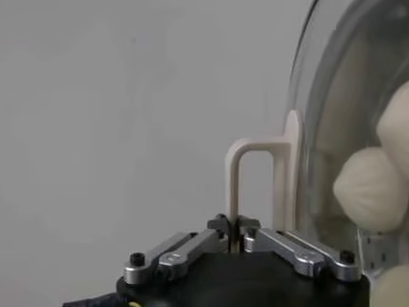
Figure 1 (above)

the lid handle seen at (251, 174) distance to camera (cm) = 53.2
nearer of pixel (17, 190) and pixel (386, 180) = pixel (386, 180)
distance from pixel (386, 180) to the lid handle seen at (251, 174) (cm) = 28.5
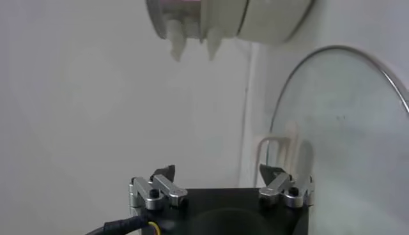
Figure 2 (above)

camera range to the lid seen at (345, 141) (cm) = 19.8
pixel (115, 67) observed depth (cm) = 64.9
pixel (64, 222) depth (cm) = 69.7
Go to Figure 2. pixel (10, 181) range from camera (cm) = 67.3
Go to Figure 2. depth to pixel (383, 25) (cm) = 16.7
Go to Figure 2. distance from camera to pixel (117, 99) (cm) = 66.2
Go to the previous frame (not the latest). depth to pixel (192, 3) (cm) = 48.2
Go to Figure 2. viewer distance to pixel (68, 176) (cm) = 68.1
